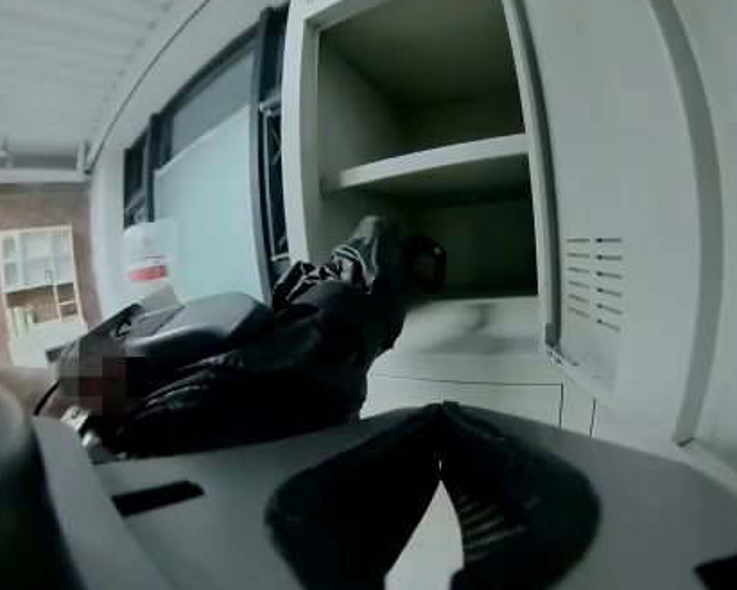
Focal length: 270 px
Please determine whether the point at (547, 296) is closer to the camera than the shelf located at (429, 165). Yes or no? yes
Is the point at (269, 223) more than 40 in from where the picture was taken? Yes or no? yes
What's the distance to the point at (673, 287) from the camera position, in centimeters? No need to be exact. roughly 7 cm
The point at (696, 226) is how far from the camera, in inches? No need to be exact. roughly 2 in
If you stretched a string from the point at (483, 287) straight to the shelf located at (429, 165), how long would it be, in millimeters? roughly 355 mm
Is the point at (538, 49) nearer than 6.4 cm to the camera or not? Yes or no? no
